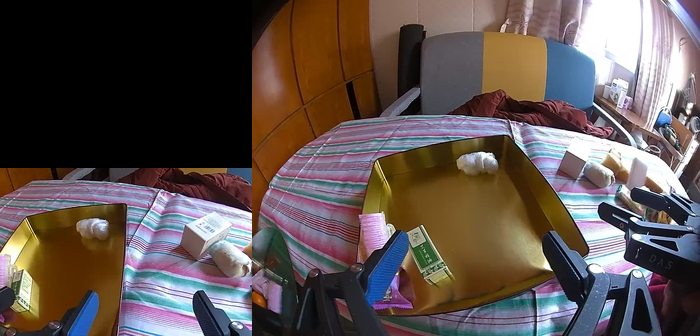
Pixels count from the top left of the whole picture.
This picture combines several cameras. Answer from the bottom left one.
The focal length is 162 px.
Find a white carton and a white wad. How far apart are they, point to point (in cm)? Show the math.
White carton: pixel (205, 233), depth ≈ 26.6 cm
White wad: pixel (93, 228), depth ≈ 30.8 cm
Gap in the image plane ≈ 20.9 cm
Depth gap = 30.8 - 26.6 = 4.2 cm
Straight-line distance = √(gap in the image plane² + depth gap²) = √(20.9² + 4.2²) = 21.3 cm
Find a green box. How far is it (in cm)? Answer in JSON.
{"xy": [23, 291], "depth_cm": 20.7}
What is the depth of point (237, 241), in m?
0.329
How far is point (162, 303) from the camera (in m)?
0.230
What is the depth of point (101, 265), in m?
0.284
